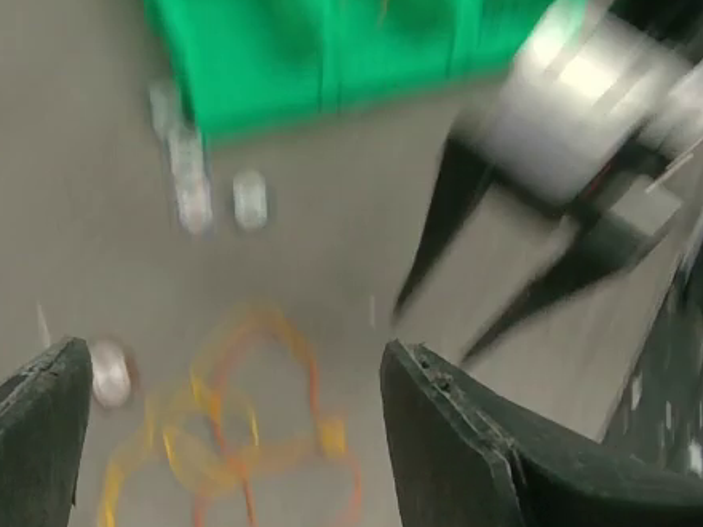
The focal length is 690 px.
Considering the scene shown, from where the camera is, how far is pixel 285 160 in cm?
56.2

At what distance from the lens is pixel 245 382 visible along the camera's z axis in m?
0.484

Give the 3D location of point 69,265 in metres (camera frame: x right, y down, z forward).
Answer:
(-0.206, 0.002, 0.482)

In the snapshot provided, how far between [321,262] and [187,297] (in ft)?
0.352

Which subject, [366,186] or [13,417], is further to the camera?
[366,186]

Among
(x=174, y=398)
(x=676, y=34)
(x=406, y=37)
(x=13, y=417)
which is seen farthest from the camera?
(x=406, y=37)

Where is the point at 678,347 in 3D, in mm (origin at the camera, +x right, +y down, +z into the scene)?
(256, 67, 583)

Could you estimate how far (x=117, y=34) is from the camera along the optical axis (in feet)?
1.871

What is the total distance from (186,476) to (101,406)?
0.075m

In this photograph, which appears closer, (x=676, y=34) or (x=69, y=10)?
(x=676, y=34)

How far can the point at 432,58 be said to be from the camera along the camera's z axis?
0.593 m

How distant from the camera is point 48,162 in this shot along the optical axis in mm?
510

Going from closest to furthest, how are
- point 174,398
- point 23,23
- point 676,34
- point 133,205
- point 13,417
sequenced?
point 13,417, point 676,34, point 174,398, point 133,205, point 23,23

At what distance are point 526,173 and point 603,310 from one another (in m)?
0.339

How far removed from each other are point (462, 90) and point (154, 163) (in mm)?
284

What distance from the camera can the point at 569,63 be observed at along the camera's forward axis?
23.3cm

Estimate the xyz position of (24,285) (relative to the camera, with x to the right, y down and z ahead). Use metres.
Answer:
(-0.234, 0.015, 0.469)

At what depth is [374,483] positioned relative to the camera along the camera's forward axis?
480 mm

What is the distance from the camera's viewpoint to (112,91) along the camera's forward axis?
548 mm

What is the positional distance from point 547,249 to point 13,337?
42.0 cm

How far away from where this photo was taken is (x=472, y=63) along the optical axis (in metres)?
0.612

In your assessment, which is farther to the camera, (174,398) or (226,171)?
(226,171)

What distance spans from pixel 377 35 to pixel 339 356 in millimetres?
304
